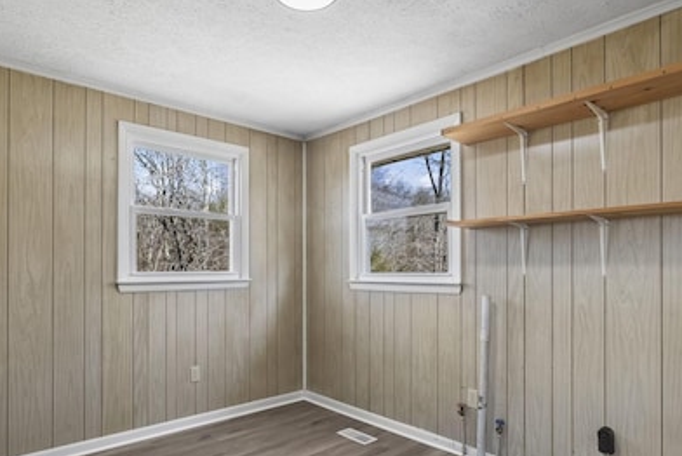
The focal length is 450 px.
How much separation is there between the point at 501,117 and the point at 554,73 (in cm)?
42

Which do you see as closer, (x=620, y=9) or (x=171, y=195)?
(x=620, y=9)

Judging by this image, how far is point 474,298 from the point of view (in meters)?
2.94

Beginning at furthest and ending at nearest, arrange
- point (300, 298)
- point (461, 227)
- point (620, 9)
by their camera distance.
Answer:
point (300, 298)
point (461, 227)
point (620, 9)

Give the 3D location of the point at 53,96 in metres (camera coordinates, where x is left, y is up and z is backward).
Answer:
(1.84, 0.82, -2.92)

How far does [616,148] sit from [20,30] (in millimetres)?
3147

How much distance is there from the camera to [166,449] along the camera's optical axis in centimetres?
284

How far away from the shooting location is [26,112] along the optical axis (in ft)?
9.20

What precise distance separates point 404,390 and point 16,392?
8.37 ft

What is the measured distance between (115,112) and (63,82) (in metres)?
0.34

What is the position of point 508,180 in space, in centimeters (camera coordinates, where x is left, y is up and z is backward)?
(-101, 27, -284)

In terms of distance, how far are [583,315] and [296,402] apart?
2508mm

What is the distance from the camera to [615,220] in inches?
93.7

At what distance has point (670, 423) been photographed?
209cm

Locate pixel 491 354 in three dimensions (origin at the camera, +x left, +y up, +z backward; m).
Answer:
(-0.94, -0.80, -2.80)

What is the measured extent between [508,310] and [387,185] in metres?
1.41

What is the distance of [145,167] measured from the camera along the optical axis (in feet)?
11.0

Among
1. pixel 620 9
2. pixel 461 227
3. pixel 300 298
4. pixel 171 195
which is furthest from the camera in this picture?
pixel 300 298

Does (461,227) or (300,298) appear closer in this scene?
(461,227)

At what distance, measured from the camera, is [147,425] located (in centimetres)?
305

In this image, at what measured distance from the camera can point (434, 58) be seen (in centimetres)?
286

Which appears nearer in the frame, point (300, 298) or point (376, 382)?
point (376, 382)

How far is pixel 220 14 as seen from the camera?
235 centimetres
